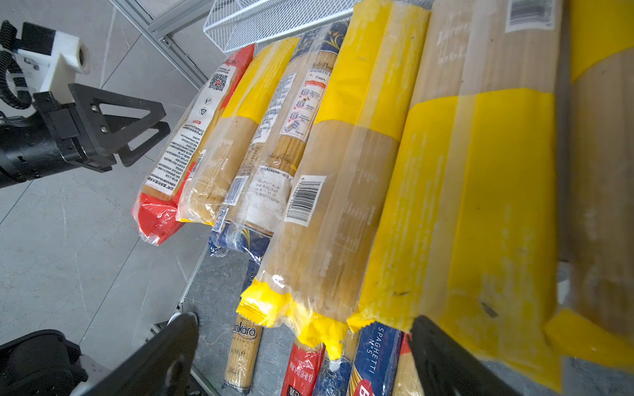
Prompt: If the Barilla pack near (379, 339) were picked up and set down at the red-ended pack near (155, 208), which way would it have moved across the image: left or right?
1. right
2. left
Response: 2.

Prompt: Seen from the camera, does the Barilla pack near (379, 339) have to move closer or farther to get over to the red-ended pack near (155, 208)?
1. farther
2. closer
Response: 2.

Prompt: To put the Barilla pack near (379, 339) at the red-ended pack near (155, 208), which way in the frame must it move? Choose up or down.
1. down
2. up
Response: 2.

